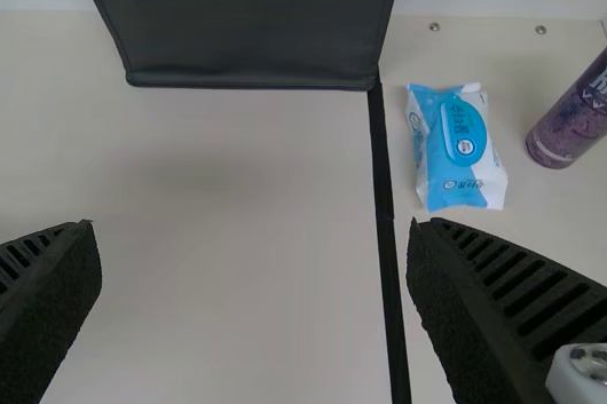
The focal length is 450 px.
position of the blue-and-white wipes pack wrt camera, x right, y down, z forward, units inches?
(6.8, -1.2, 17.4)

